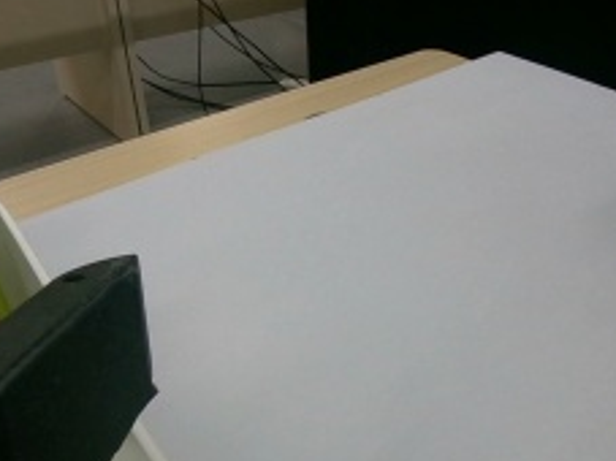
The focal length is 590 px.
the spot at (x=6, y=353) distance from viewpoint	68 mm.
distant one of the spot at (x=9, y=245), the spot at (x=128, y=229)	The spot at (x=128, y=229).
estimated depth of the spot at (x=402, y=74)	657 mm.
sensor-to-spot at (x=139, y=242) distance	373 mm.
direct distance the spot at (x=6, y=353)–the spot at (x=128, y=229)	327 mm.
